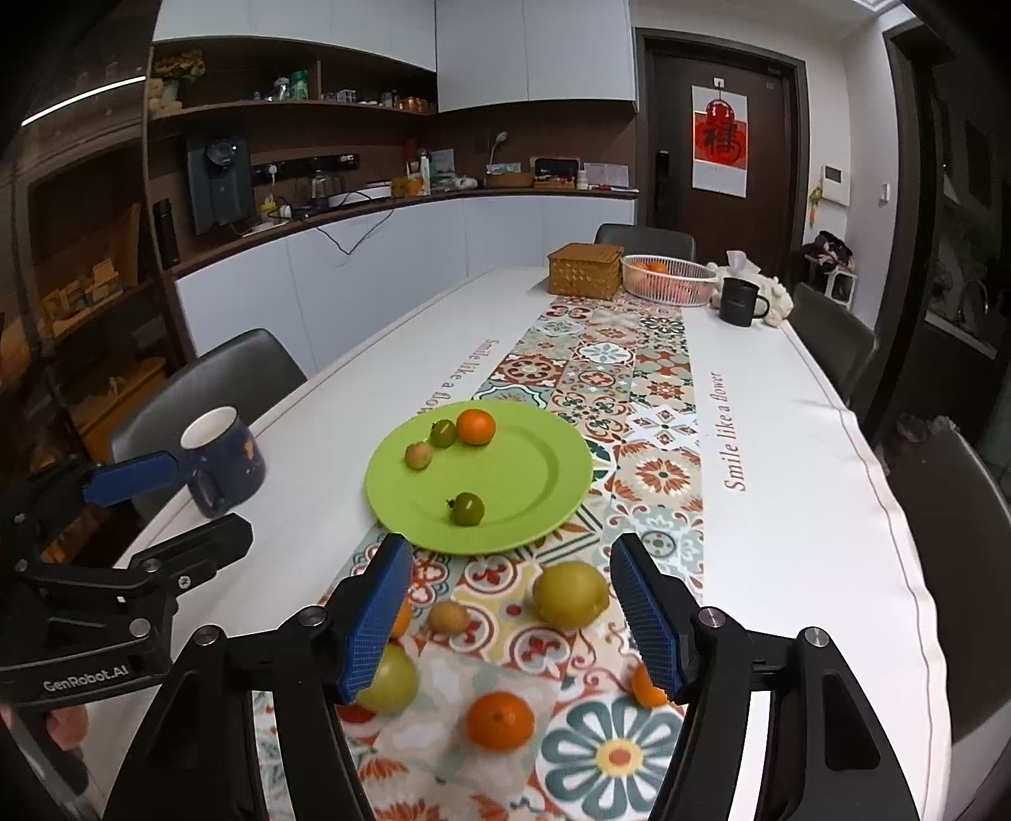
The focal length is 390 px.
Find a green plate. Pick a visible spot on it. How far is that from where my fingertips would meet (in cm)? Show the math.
Where the fingertips would meet: at (514, 542), depth: about 12.9 cm
Green plate: at (538, 468), depth: about 38.2 cm
Ahead = object depth - fingertip depth = 38.2 - 12.9 = 25.3 cm
Right of the fingertips: about 2.5 cm
Down from the fingertips: about -0.4 cm
Straight-line distance = sqrt(ahead^2 + right^2 + down^2) = sqrt(25.3^2 + 2.5^2 + (-0.4)^2) = 25.4 cm
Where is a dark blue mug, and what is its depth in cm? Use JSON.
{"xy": [222, 458], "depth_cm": 32.0}
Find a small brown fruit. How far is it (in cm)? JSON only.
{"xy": [449, 616], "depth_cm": 24.1}
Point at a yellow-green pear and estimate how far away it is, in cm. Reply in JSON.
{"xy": [570, 594], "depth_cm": 23.2}
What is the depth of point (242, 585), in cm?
27.2
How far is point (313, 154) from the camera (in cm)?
124.3
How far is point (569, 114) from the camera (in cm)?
155.1
